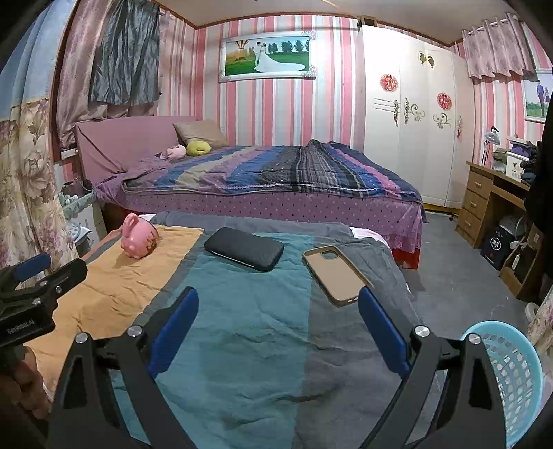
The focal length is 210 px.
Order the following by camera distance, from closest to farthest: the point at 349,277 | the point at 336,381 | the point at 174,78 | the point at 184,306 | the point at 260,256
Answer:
1. the point at 184,306
2. the point at 336,381
3. the point at 349,277
4. the point at 260,256
5. the point at 174,78

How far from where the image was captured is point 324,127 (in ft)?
8.365

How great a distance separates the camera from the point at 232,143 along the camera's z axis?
2825 millimetres

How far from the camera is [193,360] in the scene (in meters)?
0.208

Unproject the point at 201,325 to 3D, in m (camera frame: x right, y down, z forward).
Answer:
(-0.105, 0.137, 0.260)

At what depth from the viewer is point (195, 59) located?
2280 millimetres

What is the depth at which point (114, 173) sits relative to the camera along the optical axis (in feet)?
4.503

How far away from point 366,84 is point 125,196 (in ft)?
7.857

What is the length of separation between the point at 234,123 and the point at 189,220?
2616 mm

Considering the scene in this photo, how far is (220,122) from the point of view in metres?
2.712

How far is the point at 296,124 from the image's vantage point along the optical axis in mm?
2590

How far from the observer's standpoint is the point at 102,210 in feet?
3.930

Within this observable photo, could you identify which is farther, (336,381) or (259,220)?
(259,220)

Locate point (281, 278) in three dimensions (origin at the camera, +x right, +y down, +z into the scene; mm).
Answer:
(7, 87, 356)

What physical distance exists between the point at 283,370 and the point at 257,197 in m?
0.821

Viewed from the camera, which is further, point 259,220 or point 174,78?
point 174,78

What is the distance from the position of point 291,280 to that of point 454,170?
2693 mm
